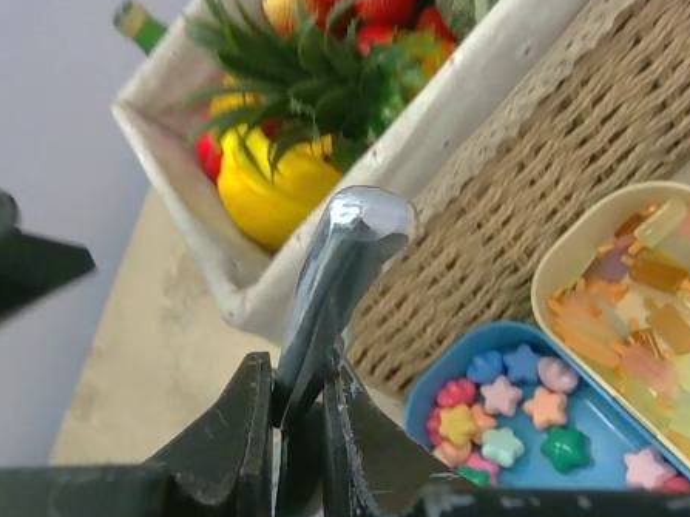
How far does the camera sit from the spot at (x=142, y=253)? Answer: 67.5 cm.
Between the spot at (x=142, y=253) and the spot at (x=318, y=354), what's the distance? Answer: 60.3 cm.
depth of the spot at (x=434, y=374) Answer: 35.9 cm.
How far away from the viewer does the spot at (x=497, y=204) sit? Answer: 31.1 cm.
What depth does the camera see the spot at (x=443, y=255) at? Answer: 31.1 cm.
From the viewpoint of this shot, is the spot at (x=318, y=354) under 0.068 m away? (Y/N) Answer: N.
